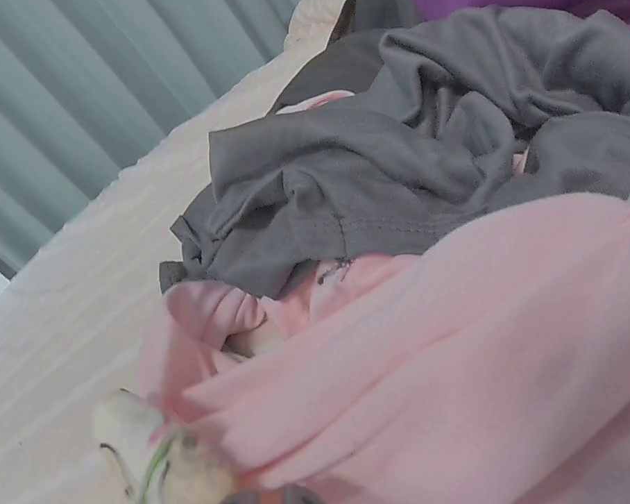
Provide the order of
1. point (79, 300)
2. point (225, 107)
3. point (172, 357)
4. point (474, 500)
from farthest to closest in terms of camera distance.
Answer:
point (225, 107)
point (79, 300)
point (172, 357)
point (474, 500)

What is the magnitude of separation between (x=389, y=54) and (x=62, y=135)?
4.292 feet

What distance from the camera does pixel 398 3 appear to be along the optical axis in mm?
214

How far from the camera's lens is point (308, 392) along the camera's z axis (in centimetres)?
9.2

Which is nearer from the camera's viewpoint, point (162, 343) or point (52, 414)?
point (162, 343)

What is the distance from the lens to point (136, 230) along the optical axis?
447 millimetres

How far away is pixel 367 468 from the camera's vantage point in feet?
0.256

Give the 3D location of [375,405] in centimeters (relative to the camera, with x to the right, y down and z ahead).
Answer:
(1.5, 3.5, 7.9)

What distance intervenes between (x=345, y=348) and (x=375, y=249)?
38 millimetres

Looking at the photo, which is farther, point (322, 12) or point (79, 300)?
point (322, 12)

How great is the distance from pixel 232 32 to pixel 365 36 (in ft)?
3.584

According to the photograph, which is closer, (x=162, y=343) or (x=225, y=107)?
(x=162, y=343)

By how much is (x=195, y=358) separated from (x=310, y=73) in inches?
9.56

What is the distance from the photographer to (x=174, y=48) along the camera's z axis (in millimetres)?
1071

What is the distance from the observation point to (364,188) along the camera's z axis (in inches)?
5.01

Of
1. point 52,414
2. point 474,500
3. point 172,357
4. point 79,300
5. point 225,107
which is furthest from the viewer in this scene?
point 225,107

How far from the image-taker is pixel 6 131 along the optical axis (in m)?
0.957

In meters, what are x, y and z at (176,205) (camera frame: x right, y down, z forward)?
(-0.169, -0.060, 0.425)

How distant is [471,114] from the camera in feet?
0.388

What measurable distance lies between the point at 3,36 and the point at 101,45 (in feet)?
1.135

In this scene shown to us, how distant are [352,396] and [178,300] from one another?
0.408 feet

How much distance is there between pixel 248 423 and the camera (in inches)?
3.76

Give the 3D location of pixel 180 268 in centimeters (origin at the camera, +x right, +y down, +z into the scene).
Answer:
(-9.6, 1.0, 24.7)
